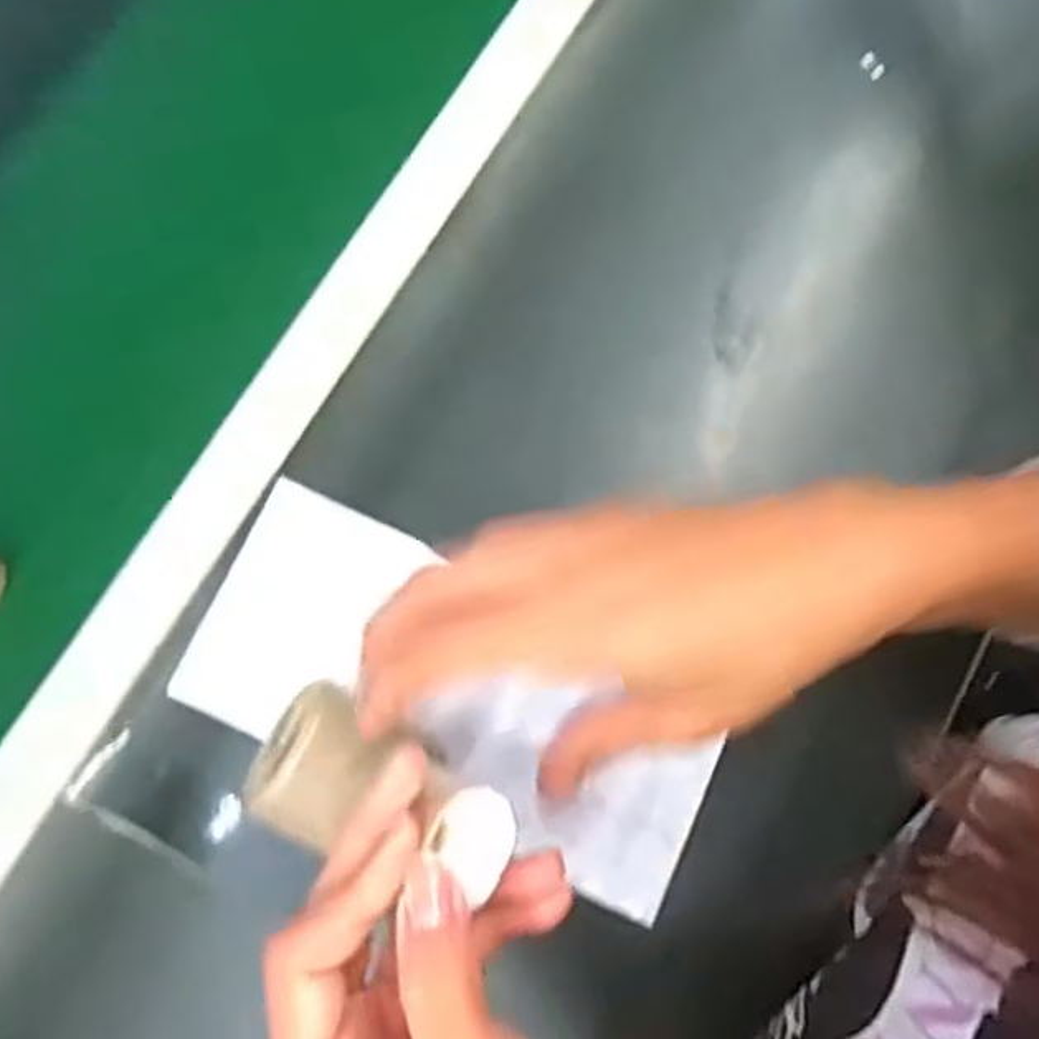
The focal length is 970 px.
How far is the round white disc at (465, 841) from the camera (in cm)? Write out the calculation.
Endpoints: (471, 786), (471, 911)
Physical size ≈ 3.3 cm
Size in the image = 911 - 786 = 125 px
Distance from the camera = focal length × physical size / size in the image = 970 × 3.3 / 125 = 25.6 cm
